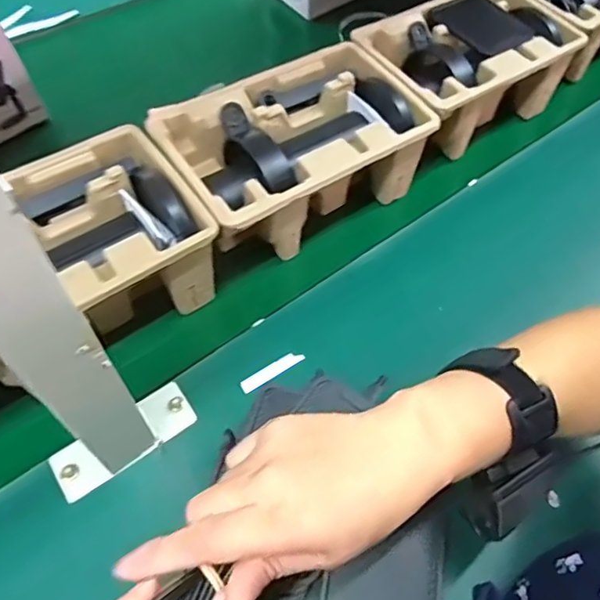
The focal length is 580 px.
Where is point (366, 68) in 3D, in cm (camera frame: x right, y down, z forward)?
(6.7, -23.1, 54.8)

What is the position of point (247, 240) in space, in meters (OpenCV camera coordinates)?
(-0.048, -0.059, 0.551)

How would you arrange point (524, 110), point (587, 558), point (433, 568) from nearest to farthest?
point (587, 558) < point (433, 568) < point (524, 110)

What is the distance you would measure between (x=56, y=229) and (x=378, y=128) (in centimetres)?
28.0

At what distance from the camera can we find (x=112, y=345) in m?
0.514

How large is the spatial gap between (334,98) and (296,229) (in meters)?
0.140

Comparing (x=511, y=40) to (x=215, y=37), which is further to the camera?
(x=215, y=37)

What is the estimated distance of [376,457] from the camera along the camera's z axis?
0.292m

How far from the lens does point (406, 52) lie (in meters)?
0.581

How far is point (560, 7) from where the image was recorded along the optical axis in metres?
0.608

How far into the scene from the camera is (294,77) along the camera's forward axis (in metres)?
0.538

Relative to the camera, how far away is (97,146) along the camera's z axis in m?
0.493

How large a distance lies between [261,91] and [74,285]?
0.817 feet

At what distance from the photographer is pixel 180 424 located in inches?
18.37

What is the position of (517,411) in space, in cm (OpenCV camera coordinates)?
(11.8, 5.9, 31.0)

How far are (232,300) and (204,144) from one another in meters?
0.147

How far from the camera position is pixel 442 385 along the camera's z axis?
0.317 m

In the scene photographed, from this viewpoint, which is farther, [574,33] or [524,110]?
[524,110]

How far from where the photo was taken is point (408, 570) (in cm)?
40.9

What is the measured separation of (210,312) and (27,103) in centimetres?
31.1

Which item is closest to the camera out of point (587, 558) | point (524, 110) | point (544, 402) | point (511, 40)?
point (587, 558)

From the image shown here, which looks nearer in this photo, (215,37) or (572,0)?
(572,0)

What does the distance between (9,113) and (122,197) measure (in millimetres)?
231
